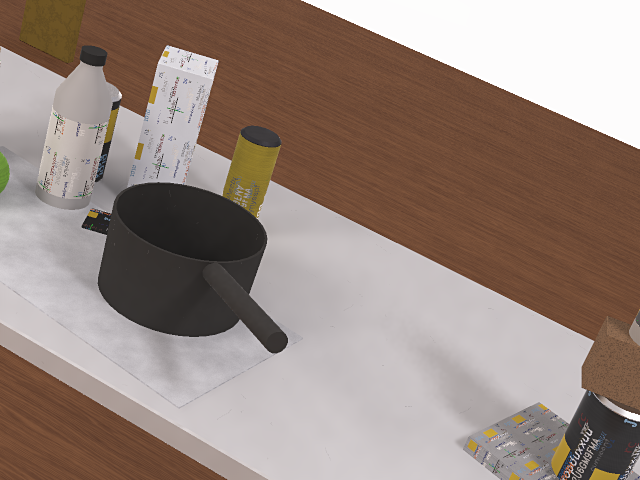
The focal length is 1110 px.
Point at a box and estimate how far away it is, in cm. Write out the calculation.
Position in the image: (173, 117)
Edges: (145, 116), (199, 130)
Apparent size = √((199 − 145)² + (130 − 116)²) = 56 px
Actual size ≈ 6.7 cm
Distance = focal length × actual size ÷ apparent size = 1110 × 6.7 ÷ 56 = 132.8 cm
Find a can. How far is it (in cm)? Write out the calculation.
Position in the image: (252, 168)
Edges: (231, 163), (270, 176)
Apparent size = √((270 − 231)² + (176 − 163)²) = 41 px
Actual size ≈ 5.1 cm
Distance = focal length × actual size ÷ apparent size = 1110 × 5.1 ÷ 41 = 138.1 cm
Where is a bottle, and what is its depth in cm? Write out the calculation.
Position in the image: (76, 134)
Edges: (59, 207), (95, 46)
Apparent size = √((95 − 59)² + (207 − 46)²) = 165 px
Actual size ≈ 19.9 cm
Distance = focal length × actual size ÷ apparent size = 1110 × 19.9 ÷ 165 = 133.9 cm
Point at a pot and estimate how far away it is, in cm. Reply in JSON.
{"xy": [181, 281], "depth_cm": 113.8}
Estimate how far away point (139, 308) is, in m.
1.16
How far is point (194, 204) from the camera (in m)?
1.28
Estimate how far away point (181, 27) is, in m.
4.95
